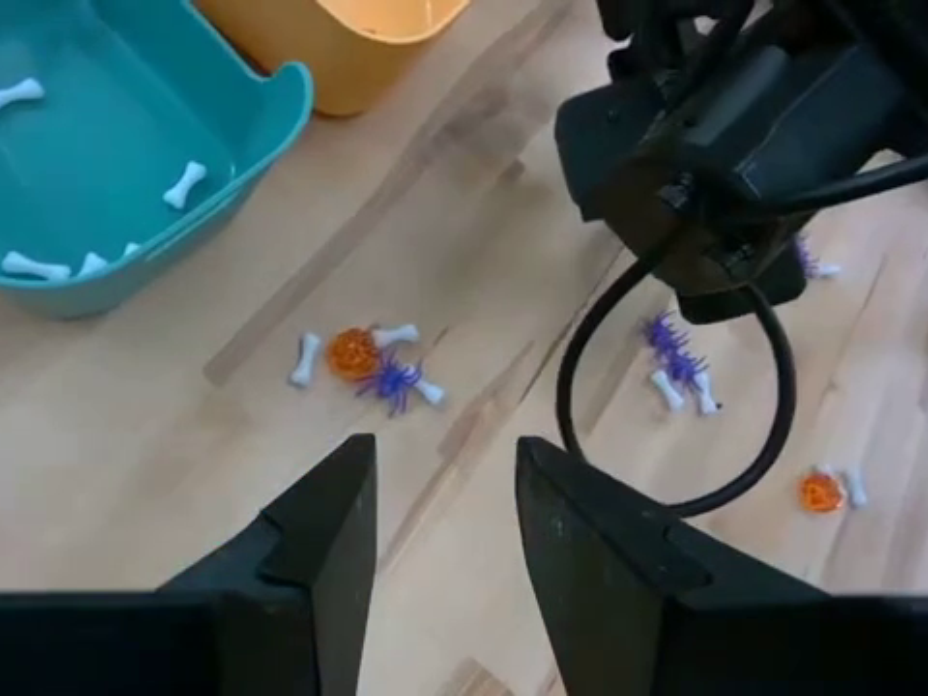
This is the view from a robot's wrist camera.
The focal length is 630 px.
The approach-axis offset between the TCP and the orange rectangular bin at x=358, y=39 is 20 cm.
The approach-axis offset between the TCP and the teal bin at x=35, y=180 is 18 cm.
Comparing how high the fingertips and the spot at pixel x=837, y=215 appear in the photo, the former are lower.
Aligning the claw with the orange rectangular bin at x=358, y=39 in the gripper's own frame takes 3 cm left and 9 cm up.
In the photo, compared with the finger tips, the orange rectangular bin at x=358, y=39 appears higher.
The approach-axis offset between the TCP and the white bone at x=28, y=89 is 20 cm.
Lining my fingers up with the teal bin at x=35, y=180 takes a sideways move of 16 cm left.
